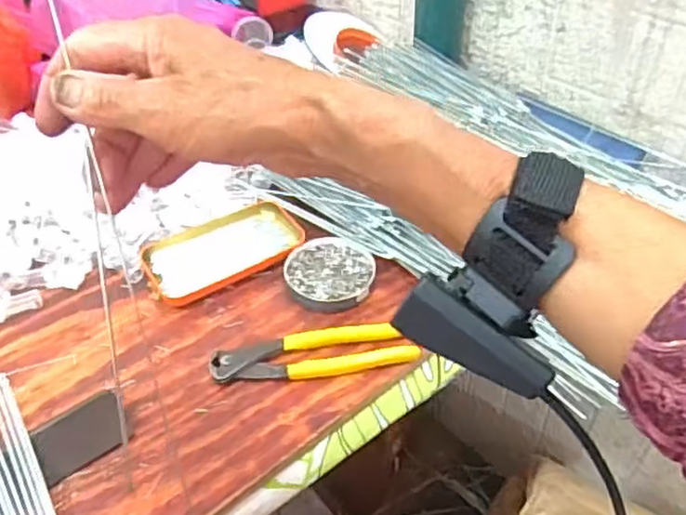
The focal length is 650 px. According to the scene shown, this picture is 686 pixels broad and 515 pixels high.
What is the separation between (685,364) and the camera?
0.703ft

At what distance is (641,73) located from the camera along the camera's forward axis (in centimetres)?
65.8

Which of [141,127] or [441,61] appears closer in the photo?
[141,127]

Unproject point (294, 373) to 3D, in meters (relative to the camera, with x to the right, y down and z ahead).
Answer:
(-0.039, 0.093, 0.522)

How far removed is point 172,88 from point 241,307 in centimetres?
32.3

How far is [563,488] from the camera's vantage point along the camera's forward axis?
85.2cm

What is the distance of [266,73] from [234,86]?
1.4 cm

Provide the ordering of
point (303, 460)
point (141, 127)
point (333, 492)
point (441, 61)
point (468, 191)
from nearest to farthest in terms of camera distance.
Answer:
point (468, 191), point (141, 127), point (303, 460), point (441, 61), point (333, 492)

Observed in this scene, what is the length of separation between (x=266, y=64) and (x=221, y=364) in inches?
11.90

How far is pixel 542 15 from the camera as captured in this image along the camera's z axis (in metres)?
0.720

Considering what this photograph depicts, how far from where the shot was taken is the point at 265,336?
0.552 metres

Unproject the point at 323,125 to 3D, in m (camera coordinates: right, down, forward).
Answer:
(-0.008, -0.053, 0.263)

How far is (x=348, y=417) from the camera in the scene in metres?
0.506

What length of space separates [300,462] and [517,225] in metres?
0.314

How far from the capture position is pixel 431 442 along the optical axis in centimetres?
135.8

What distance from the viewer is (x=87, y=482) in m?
0.460

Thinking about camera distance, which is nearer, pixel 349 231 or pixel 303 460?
pixel 303 460

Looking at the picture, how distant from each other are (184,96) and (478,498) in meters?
1.108

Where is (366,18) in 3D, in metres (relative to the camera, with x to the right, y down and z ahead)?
(0.034, -0.344, 0.935)

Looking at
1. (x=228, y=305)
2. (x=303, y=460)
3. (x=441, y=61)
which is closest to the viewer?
(x=303, y=460)

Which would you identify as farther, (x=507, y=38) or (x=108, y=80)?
(x=507, y=38)

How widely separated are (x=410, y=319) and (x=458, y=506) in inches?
40.96

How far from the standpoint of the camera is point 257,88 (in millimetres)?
266
